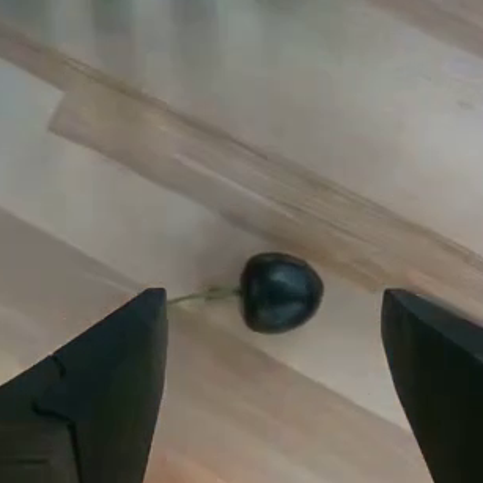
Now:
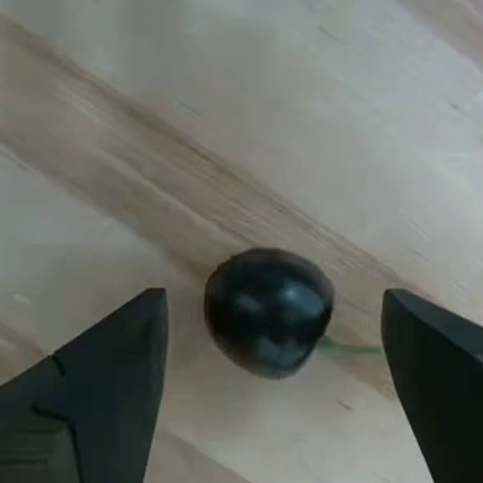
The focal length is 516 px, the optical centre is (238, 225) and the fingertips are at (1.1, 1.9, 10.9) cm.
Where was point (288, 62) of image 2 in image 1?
[302, 70]
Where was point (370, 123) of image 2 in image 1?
[372, 108]
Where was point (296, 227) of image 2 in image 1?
[319, 190]
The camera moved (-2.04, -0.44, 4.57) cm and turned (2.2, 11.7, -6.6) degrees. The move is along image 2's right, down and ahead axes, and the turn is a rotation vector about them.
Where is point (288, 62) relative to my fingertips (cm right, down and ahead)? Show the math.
Same point in image 1: (302, 70)
Lens distortion: small
With the camera's turn undone = (302, 70) rotated by (-2.2, -11.7, 6.6) degrees = (212, 95)
Parallax in x = 212 − 288 = -76 px
Pixels from centre = 212 − 238 = -26 px
Depth = (focal length × move right − pixels from centre × move ahead) ÷ parallax = (516 × (-2.04) − (-26) × 4.57) ÷ (-76) = (-1052.64 − (-118.82)) ÷ (-76) = -933.82 ÷ (-76) = 12.3 cm
Right of the camera = (x − centre x) × depth ÷ focal length = (288 − 238) × 12.3 ÷ 516 = 1.2 cm
Down from the camera = (y − centre y) × depth ÷ focal length = (62 − 225) × 12.3 ÷ 516 = -3.9 cm
From the fingertips = (right, down, depth) − fingertips = (1.2, -3.9, 12.3) − (1.1, 1.9, 10.9) = (0.1, -5.8, 1.4) cm
If I closed now, would that point be between the fingertips? no
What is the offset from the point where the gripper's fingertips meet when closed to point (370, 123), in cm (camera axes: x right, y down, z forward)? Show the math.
Same point in image 1: (372, 108)
Lens distortion: small
With the camera's turn undone = (372, 108) rotated by (-2.2, -11.7, 6.6) degrees = (274, 142)
Parallax in x = 274 − 370 = -96 px
Pixels from centre = 274 − 238 = 36 px
Depth = (focal length × move right − pixels from centre × move ahead) ÷ parallax = (516 × (-2.04) − 36 × 4.57) ÷ (-96) = (-1052.64 − 164.52) ÷ (-96) = -1217.16 ÷ (-96) = 12.7 cm
Right of the camera = (x − centre x) × depth ÷ focal length = (370 − 238) × 12.7 ÷ 516 = 3.2 cm
Down from the camera = (y − centre y) × depth ÷ focal length = (123 − 225) × 12.7 ÷ 516 = -2.5 cm
From the fingertips = (right, down, depth) − fingertips = (3.2, -2.5, 12.7) − (1.1, 1.9, 10.9) = (2.1, -4.4, 1.8) cm
If I closed now, would that point be between the fingertips? no
